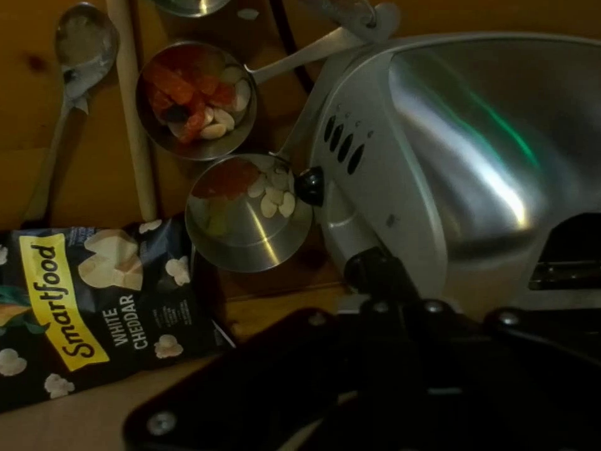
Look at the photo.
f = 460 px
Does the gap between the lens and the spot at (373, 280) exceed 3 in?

Yes.

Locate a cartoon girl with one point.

This photo doesn't show any cartoon girl.

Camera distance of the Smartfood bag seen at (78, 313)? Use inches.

12.0 in.

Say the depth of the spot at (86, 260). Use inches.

12.2 in or so.

